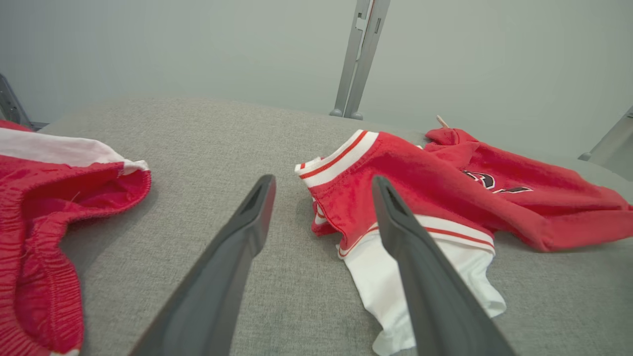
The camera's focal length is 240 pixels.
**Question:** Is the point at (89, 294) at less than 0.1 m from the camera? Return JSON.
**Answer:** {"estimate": false}

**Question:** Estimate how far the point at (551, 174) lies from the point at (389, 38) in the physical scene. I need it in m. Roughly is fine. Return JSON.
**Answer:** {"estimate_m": 0.50}

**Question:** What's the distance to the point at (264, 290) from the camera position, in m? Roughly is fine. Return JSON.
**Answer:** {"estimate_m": 0.17}

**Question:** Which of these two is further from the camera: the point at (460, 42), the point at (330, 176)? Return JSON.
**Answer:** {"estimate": "point at (460, 42)"}

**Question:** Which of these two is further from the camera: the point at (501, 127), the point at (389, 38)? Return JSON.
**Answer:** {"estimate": "point at (501, 127)"}

